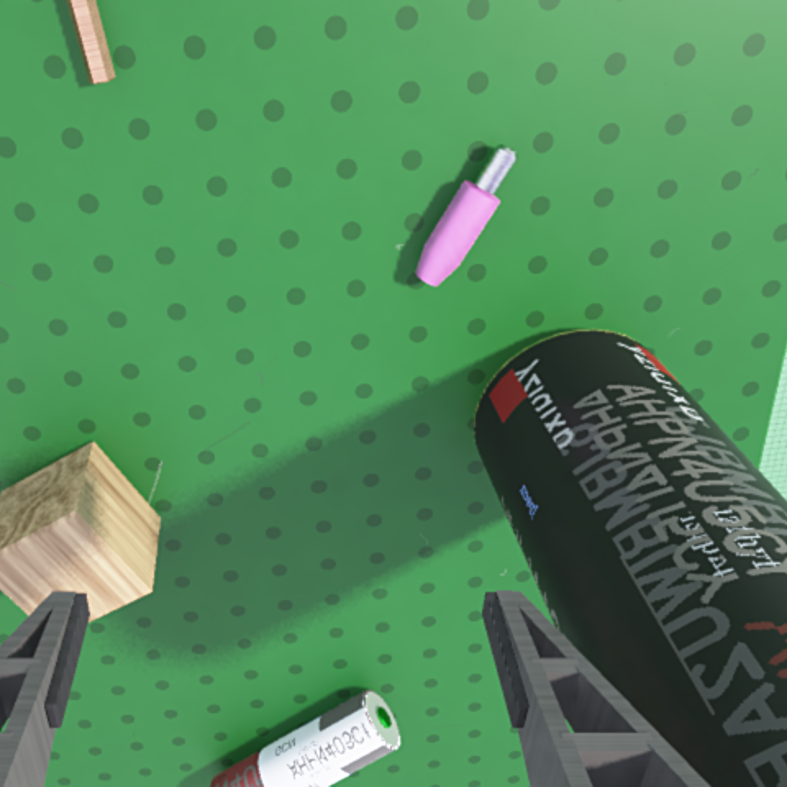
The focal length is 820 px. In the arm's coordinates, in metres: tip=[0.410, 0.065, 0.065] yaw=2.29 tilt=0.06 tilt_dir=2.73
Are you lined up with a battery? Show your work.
Battery: pixel (320, 748)
Spot straight below the gripper: (263, 305)
Offset right in the picture ~ 0.016 m
Offset up in the picture ~ -0.156 m
Picture right, in the arm's axes = (cos(yaw), sin(yaw)) = (cos(2.29), sin(2.29)) = (-0.659, 0.752)
Picture up, in the arm's axes = (-sin(yaw), cos(yaw)) = (-0.752, -0.659)
Move = offset right * picture right + offset up * picture up = 0.016 * (-0.659, 0.752) + (-0.156) * (-0.752, -0.659) = (0.107, 0.115) m
Target = tip + move = (0.410, 0.065) + (0.107, 0.115) = (0.517, 0.180) m
Distance to move = sqrt(0.107**2 + 0.115**2) = 0.157 m
Lined up (within 0.02 m)? 0.157 >= 0.02, so no
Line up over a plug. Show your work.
Plug: pixel (464, 218)
Spot straight below the gripper: (263, 305)
Offset right in the picture ~ 0.046 m
Offset up in the picture ~ 0.026 m
Picture right, in the arm's axes = (cos(yaw), sin(yaw)) = (cos(2.29), sin(2.29)) = (-0.659, 0.752)
Picture up, in the arm's axes = (-sin(yaw), cos(yaw)) = (-0.752, -0.659)
Move = offset right * picture right + offset up * picture up = 0.046 * (-0.659, 0.752) + 0.026 * (-0.752, -0.659) = (-0.050, 0.017) m
Target = tip + move = (0.410, 0.065) + (-0.050, 0.017) = (0.360, 0.082) m
Distance to move = sqrt((-0.050)**2 + 0.017**2) = 0.053 m
Lined up before the move (within 0.02 m)? 0.053 >= 0.02, so no
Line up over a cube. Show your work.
Cube: pixel (72, 535)
Spot straight below the gripper: (263, 305)
Offset right in the picture ~ -0.049 m
Offset up in the picture ~ -0.046 m
Picture right, in the arm's axes = (cos(yaw), sin(yaw)) = (cos(2.29), sin(2.29)) = (-0.659, 0.752)
Picture up, in the arm's axes = (-sin(yaw), cos(yaw)) = (-0.752, -0.659)
Move = offset right * picture right + offset up * picture up = -0.049 * (-0.659, 0.752) + (-0.046) * (-0.752, -0.659) = (0.067, -0.007) m
Target = tip + move = (0.410, 0.065) + (0.067, -0.007) = (0.477, 0.058) m
Distance to move = sqrt(0.067**2 + (-0.007)**2) = 0.067 m
Lined up before the move (within 0.02 m)? 0.067 >= 0.02, so no
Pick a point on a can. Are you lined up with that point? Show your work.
Can: pixel (653, 548)
Spot straight below the gripper: (263, 305)
Offset right in the picture ~ 0.068 m
Offset up in the picture ~ -0.012 m
Picture right, in the arm's axes = (cos(yaw), sin(yaw)) = (cos(2.29), sin(2.29)) = (-0.659, 0.752)
Picture up, in the arm's axes = (-sin(yaw), cos(yaw)) = (-0.752, -0.659)
Move = offset right * picture right + offset up * picture up = 0.068 * (-0.659, 0.752) + (-0.012) * (-0.752, -0.659) = (-0.036, 0.059) m
Target = tip + move = (0.410, 0.065) + (-0.036, 0.059) = (0.374, 0.124) m
Distance to move = sqrt((-0.036)**2 + 0.059**2) = 0.069 m
Lined up (within 0.02 m)? 0.069 >= 0.02, so no
